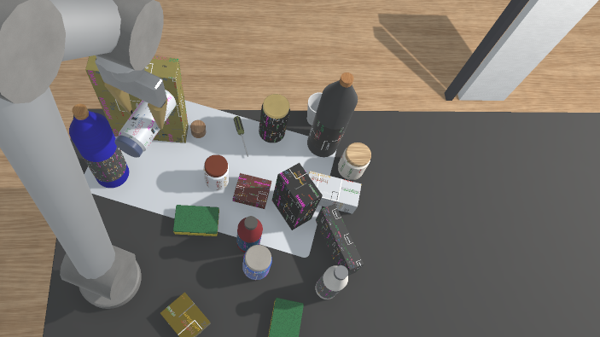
- Find the depth of the bottle at (332, 116). [centimetres] Number only.
= 116.6
- Distance from the jar at (257, 262) to the surface at (516, 299)? [centimetres] Number only.
= 68.6
- How far away from the viewer does the jar at (257, 262) sit? [centimetres] Number only.
= 110.3
